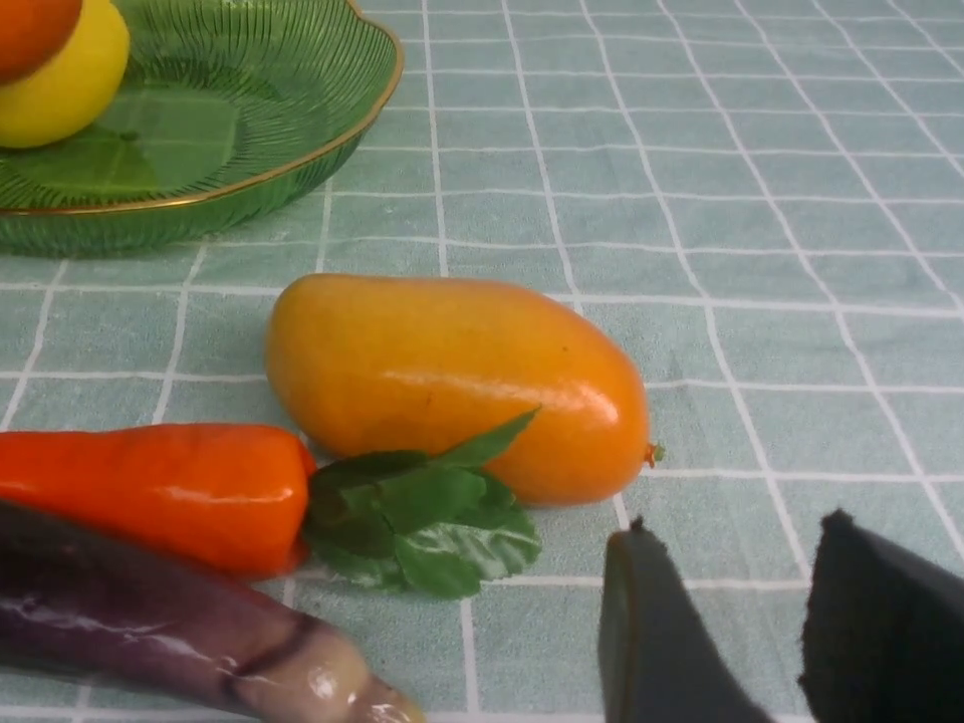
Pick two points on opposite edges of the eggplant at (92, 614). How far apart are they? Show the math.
Actual span ~ 3.3 cm
Endpoints: (82, 679), (105, 536)
Span in pixels = sqrt((105 - 82)**2 + (679 - 536)**2) = 145 px
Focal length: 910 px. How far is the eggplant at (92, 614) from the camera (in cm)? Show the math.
Depth = focal length * actual span / span in pixels = 910 * 3.3 / 145 = 20.7 cm
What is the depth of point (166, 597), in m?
0.21
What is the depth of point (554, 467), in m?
0.25
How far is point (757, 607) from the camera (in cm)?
25.6
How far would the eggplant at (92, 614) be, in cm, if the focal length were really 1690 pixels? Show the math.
Depth = focal length * actual span / span in pixels = 1690 * 3.3 / 145 = 38.5 cm
